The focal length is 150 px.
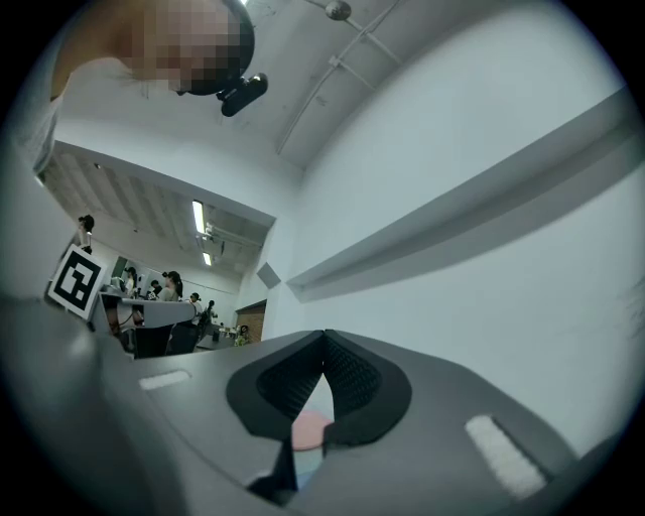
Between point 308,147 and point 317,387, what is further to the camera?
point 308,147

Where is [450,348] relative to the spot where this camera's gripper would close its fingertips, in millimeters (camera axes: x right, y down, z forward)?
(372, 224, 216)

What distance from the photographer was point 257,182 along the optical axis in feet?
4.692

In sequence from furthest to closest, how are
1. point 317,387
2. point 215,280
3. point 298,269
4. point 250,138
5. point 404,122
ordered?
point 215,280 → point 250,138 → point 298,269 → point 317,387 → point 404,122

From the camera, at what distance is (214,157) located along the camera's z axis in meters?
1.215

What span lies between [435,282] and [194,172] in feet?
6.293

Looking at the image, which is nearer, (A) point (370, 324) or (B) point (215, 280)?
(A) point (370, 324)

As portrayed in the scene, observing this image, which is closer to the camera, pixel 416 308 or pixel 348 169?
pixel 416 308

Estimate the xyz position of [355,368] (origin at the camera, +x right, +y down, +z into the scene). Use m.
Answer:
(0.016, 0.063, 0.071)

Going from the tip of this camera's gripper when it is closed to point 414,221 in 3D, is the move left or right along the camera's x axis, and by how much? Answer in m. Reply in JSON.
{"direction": "right", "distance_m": 0.303}

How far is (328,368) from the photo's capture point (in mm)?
96

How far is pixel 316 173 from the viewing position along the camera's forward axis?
4.556ft

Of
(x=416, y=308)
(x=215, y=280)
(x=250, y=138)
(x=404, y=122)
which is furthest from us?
(x=215, y=280)

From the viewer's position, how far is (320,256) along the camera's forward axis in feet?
2.648

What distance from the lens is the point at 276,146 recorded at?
1759 mm

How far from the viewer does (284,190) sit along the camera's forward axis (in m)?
1.605

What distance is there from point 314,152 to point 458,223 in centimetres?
182.3

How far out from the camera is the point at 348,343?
8.4cm

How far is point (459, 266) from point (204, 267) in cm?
692.1

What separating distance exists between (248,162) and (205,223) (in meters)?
2.117

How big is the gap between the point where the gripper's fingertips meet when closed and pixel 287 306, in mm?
1085

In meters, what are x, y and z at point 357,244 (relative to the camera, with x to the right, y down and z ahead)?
(0.128, -0.037, 0.607)

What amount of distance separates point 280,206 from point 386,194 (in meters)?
1.228

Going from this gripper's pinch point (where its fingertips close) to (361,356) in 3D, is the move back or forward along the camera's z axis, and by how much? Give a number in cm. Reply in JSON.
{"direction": "back", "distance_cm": 3.8}

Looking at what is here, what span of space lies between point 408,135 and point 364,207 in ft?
1.261

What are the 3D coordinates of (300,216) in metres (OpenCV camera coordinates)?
(-0.228, -0.342, 1.354)

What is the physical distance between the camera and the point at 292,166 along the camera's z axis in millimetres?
1812
